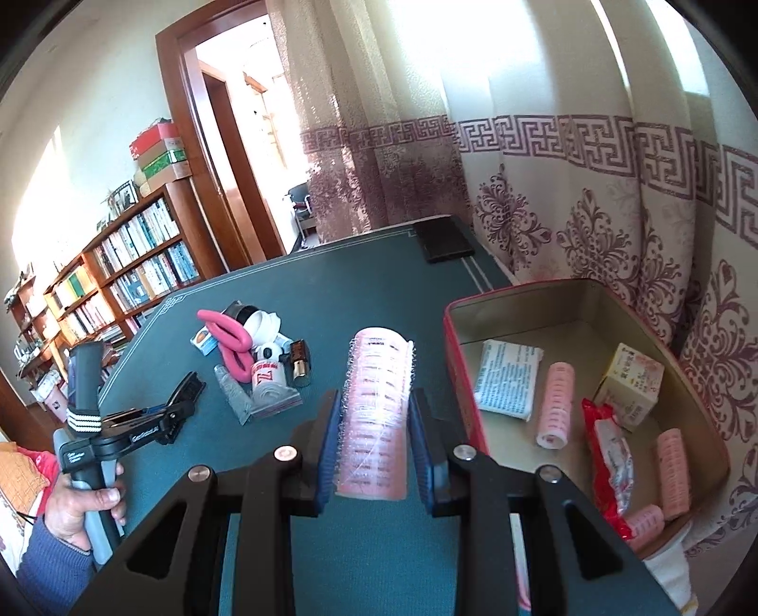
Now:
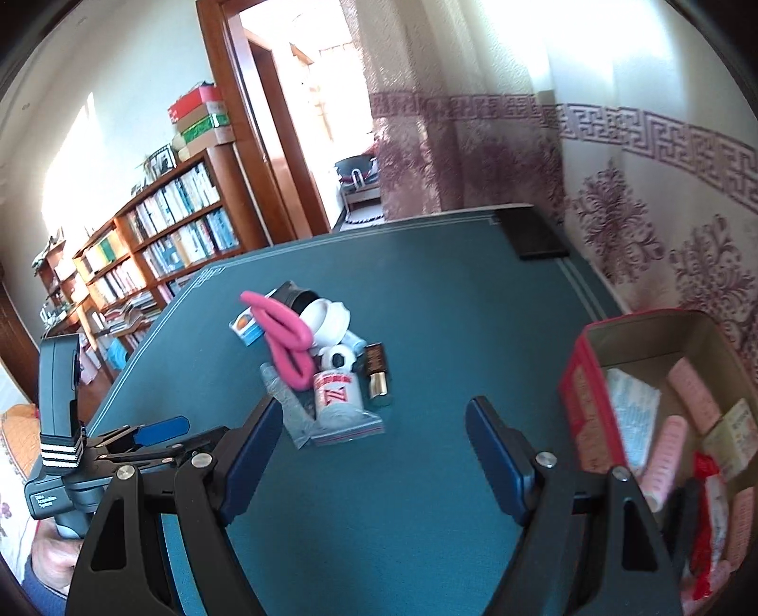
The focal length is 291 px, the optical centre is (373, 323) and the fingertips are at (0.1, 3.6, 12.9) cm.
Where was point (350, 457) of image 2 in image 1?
[276, 423]
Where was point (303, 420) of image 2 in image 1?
[245, 402]
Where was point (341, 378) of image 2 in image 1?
[269, 365]
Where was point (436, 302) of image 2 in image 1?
[353, 306]
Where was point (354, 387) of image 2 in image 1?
[280, 372]
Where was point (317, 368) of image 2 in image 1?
[254, 362]
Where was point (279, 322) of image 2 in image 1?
[226, 331]
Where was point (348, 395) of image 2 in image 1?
[274, 377]
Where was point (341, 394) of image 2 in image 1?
[268, 375]
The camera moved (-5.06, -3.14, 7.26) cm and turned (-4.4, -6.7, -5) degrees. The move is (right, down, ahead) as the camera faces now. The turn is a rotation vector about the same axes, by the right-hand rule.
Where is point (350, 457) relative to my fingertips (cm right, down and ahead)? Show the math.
Match in image 1: (276, 423)
Lens distortion: small
With the camera's turn undone = (276, 423) rotated by (4.4, 6.7, 5) degrees = (307, 389)
Shift in y = 389 − 457 = -68 px
Pixels from centre = 389 − 323 = 66 px
Depth = (focal length × move down − pixels from centre × move ahead) / shift = (291 × (-3.14) − 66 × 7.26) / (-68) = (-913.74 − 479.16) / (-68) = -1392.9 / (-68) = 20.5 cm
Right of the camera ≈ -1.7 cm
Down from the camera ≈ 10.1 cm
Offset = (right, down, depth) − fingertips = (-1.7, 10.1, 20.5) − (0.1, 3.6, 12.9) = (-1.8, 6.5, 7.6) cm
Would closing now pinch that exact spot? no
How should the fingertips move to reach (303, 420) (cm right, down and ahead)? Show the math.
Match in image 1: (245, 402)
Lens distortion: small
With the camera's turn undone = (245, 402) rotated by (4.4, 6.7, 5) degrees = (280, 366)
Shift in y = 366 − 420 = -54 px
Pixels from centre = 366 − 323 = 43 px
Depth = (focal length × move down − pixels from centre × move ahead) / shift = (291 × (-3.14) − 43 × 7.26) / (-54) = (-913.74 − 312.18) / (-54) = -1225.92 / (-54) = 22.7 cm
Right of the camera ≈ -5.8 cm
Down from the camera ≈ 8.1 cm
Offset = (right, down, depth) − fingertips = (-5.8, 8.1, 22.7) − (0.1, 3.6, 12.9) = (-5.9, 4.5, 9.8) cm
Would closing now pinch that exact spot? no
